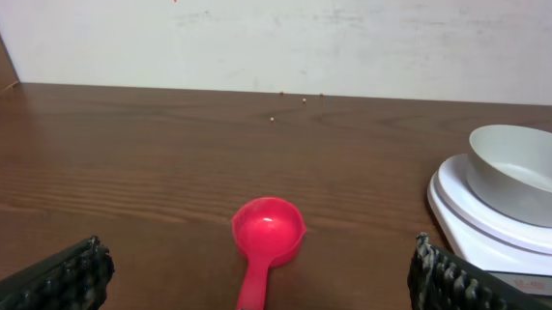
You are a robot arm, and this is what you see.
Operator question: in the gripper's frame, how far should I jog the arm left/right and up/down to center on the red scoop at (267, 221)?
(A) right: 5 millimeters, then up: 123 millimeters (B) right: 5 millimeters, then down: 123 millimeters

(B) right: 5 millimeters, then down: 123 millimeters

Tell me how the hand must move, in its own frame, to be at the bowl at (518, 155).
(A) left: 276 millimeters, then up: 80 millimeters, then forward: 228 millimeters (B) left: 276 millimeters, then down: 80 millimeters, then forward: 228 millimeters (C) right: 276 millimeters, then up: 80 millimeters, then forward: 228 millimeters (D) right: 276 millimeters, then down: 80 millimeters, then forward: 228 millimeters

(D) right: 276 millimeters, then down: 80 millimeters, then forward: 228 millimeters

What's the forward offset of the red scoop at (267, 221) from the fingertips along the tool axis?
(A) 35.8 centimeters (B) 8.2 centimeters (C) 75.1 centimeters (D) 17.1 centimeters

(D) 17.1 centimeters

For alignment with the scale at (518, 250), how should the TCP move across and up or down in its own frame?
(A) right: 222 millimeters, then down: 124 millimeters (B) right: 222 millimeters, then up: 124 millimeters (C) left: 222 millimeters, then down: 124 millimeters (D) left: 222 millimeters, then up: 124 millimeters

(A) right: 222 millimeters, then down: 124 millimeters

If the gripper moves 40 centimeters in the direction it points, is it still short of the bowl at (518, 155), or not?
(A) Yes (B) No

(B) No

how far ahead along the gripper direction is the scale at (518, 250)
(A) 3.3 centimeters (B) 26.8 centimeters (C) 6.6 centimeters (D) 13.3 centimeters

(D) 13.3 centimeters

